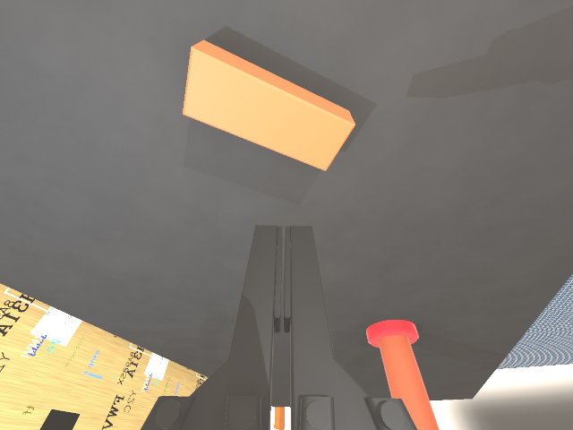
Q: From where the camera is, is the block at (263, 107) the more distant one compared to the surface at (153, 199)?
1: Yes 2: No
A: 2
Q: Can you tell how much farther the camera is from the surface at (337, 346) than from the surface at (79, 4)?
1: 194 mm 2: 381 mm
A: 2
Q: Give me the range from the camera to the surface at (527, 102).
1: 172 mm 2: 335 mm
A: 1
